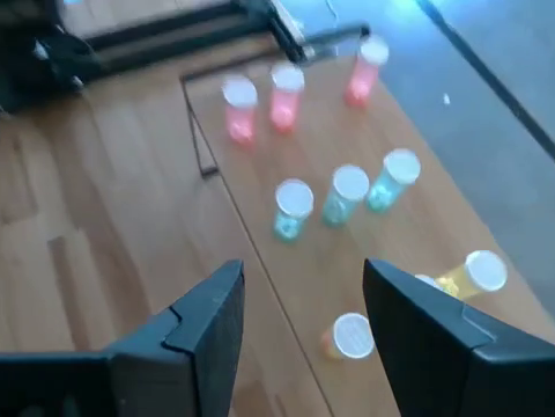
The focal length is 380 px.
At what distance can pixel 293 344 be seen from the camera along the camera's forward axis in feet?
1.39

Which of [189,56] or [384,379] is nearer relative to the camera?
[384,379]

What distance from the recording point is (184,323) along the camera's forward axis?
0.07 m

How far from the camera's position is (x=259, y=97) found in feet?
1.23

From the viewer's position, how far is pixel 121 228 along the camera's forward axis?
459mm

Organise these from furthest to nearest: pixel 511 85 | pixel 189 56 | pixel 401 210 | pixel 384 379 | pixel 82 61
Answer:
pixel 511 85 → pixel 189 56 → pixel 82 61 → pixel 401 210 → pixel 384 379

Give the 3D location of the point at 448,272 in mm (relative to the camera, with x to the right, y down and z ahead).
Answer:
(145, 55, 320)

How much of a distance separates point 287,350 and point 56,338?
0.833 feet

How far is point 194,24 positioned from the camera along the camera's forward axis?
0.60 m

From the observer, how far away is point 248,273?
45.1cm

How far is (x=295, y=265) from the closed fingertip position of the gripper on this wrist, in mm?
201

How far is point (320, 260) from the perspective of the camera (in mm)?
313

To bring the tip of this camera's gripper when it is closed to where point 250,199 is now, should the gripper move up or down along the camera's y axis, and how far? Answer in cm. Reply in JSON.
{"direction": "up", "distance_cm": 2.6}

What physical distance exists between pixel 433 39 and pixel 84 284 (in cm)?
196.9

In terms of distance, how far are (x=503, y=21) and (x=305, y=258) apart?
2.25 metres

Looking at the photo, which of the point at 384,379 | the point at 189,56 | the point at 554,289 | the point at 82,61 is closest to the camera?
the point at 384,379

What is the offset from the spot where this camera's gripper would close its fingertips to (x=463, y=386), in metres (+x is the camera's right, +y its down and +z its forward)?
(0.021, 0.011, -0.047)

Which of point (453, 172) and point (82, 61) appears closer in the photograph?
point (82, 61)

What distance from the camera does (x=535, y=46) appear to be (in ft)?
6.20

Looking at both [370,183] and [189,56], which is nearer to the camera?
[370,183]

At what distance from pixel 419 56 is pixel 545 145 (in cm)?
68.9

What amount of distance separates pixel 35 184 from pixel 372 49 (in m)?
0.43

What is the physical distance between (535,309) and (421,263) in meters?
0.10

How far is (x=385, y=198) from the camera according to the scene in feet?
1.03

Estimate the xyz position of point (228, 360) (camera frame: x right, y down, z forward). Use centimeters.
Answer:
(-1.1, 3.3, 8.0)

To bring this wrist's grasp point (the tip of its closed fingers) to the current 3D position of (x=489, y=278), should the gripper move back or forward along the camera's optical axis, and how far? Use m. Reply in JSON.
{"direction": "forward", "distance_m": 0.143}

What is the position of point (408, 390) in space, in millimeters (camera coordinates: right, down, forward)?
(28, 39, 80)
